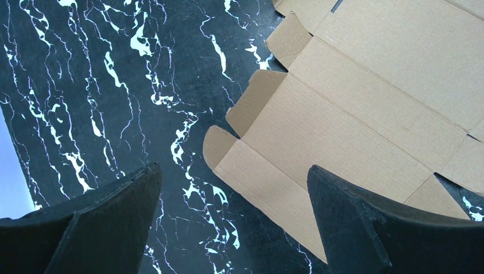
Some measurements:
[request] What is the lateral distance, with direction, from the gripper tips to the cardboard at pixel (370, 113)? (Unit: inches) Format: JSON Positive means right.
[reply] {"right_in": 5.5}
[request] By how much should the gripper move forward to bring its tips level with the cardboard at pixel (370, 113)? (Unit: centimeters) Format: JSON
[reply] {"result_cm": 10.0}
